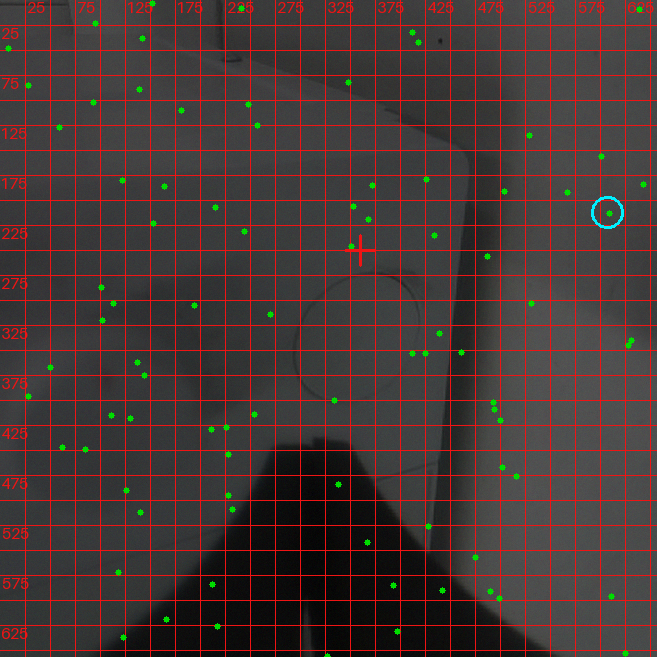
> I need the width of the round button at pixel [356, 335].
35 millimeters
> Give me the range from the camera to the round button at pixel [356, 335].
174 millimeters
